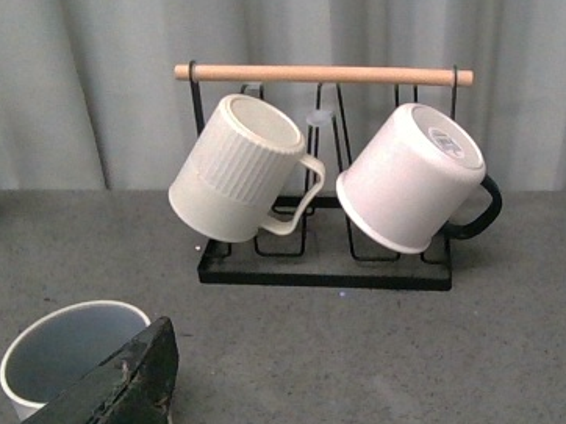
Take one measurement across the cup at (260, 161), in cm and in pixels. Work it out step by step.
Actual size ≈ 11.7 cm
Opposite edges: (213, 239), (287, 117)
Apparent size = √((287 − 213)² + (239 − 117)²) = 143 px
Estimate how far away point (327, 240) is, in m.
0.612
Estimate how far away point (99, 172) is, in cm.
71.0
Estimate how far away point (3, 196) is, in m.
0.689
